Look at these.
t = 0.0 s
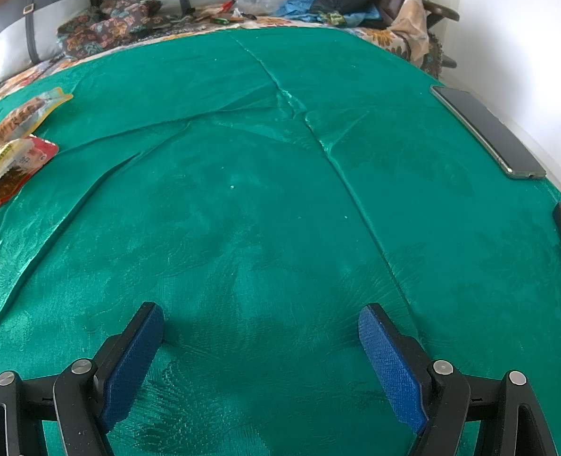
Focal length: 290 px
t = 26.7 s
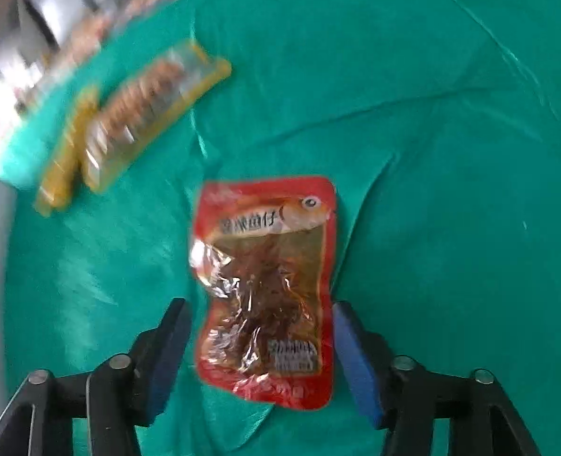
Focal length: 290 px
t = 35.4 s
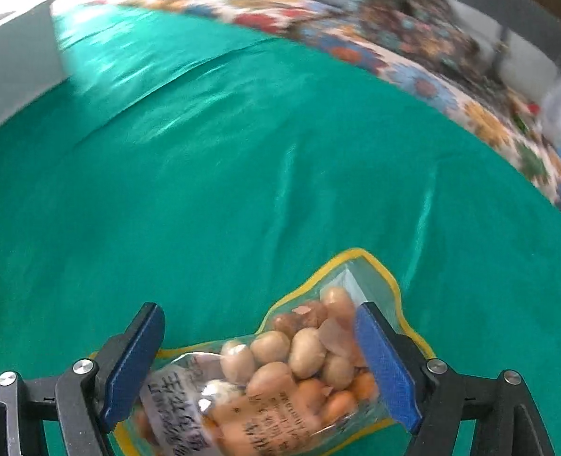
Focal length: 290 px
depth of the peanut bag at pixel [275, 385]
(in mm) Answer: 95 mm
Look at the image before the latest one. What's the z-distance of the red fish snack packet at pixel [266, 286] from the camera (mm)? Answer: 130 mm
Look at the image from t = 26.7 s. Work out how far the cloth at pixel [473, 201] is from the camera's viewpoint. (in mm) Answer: 124 mm
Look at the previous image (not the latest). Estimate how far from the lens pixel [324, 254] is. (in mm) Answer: 131 mm
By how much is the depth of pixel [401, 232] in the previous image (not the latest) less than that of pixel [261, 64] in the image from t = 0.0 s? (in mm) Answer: 177 mm
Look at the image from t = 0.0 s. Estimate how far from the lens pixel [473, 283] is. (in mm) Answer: 133 mm
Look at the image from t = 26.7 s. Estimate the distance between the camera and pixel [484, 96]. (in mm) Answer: 135 mm
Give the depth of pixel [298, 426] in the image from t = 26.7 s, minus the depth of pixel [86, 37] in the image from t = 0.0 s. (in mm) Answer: -524 mm
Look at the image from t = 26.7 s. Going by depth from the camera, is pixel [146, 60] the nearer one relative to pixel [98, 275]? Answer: No
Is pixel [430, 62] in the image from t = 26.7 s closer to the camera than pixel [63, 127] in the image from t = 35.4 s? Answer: Yes
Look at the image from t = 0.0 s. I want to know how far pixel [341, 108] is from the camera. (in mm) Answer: 238 mm
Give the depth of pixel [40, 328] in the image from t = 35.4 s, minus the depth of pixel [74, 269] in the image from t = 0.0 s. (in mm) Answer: -23 mm
